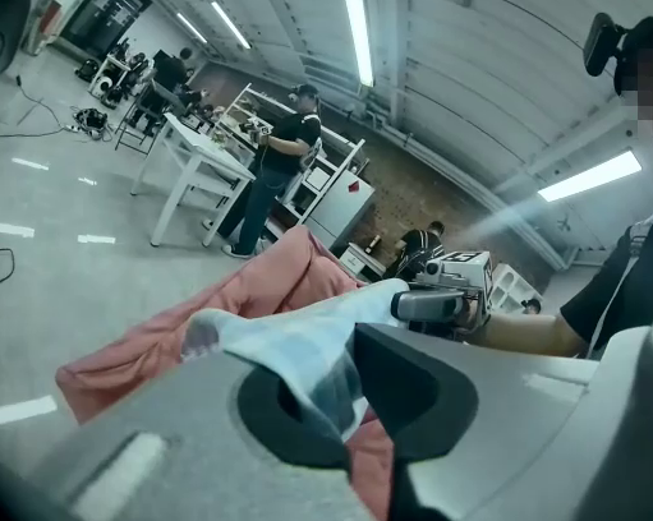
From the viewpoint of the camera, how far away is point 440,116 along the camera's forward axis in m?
1.842

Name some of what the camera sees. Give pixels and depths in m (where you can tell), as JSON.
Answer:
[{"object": "white table", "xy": [197, 170], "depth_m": 1.123}, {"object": "person", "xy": [276, 162], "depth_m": 1.426}, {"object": "quilt", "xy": [242, 302], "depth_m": 0.465}, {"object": "cloth", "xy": [295, 347]}]

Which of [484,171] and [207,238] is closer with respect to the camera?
[207,238]

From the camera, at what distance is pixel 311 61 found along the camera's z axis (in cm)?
222.2

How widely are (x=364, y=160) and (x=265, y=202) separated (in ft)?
6.647

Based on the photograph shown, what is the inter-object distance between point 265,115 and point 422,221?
344.1 centimetres

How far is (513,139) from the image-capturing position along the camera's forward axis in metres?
1.280

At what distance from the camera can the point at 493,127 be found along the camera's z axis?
4.437ft

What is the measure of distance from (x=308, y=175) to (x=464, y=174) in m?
2.266

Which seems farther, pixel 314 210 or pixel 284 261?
pixel 314 210

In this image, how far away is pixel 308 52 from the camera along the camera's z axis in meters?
2.095

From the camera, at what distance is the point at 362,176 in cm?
294.2

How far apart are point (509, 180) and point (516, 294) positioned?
165.2 cm

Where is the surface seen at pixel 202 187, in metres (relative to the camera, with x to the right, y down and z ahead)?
(-0.882, -0.482, 1.190)

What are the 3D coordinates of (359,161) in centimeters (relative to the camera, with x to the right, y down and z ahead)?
(50.8, -156.0, 276.0)

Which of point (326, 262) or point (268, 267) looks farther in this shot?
point (326, 262)

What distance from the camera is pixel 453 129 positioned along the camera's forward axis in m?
1.882

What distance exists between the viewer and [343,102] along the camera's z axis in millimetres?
2607
